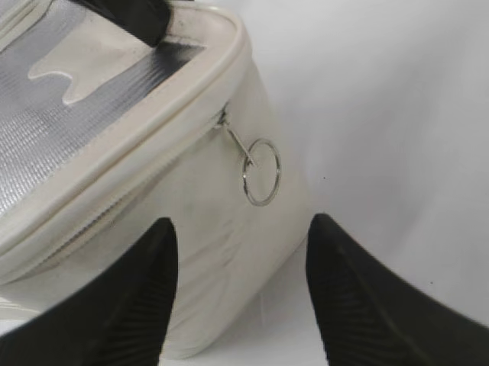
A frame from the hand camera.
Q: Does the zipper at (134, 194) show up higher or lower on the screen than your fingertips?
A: higher
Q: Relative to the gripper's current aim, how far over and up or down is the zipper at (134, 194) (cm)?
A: 3.6 centimetres left; 1.4 centimetres up
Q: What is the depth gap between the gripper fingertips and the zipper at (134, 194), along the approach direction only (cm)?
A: 1.2 centimetres
